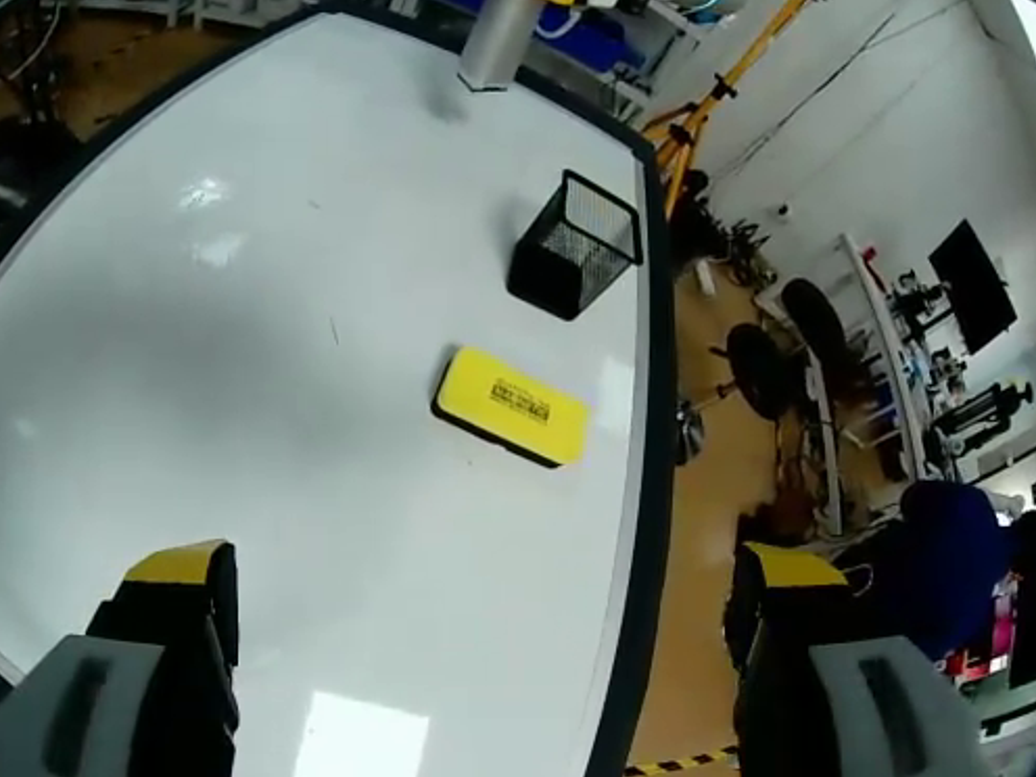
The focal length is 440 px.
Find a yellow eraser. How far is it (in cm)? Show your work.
Position in the image: (485, 397)
Opposite edges: (445, 375), (583, 444)
Span in pixels = √((583 − 445)² + (444 − 375)²) = 154 px
Real span ≈ 11.4 cm
Distance from the camera = focal length × real span ÷ span in pixels = 440 × 11.4 ÷ 154 = 32.6 cm
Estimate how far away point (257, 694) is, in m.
0.175
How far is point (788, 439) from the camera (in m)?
1.874
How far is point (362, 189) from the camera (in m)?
0.373
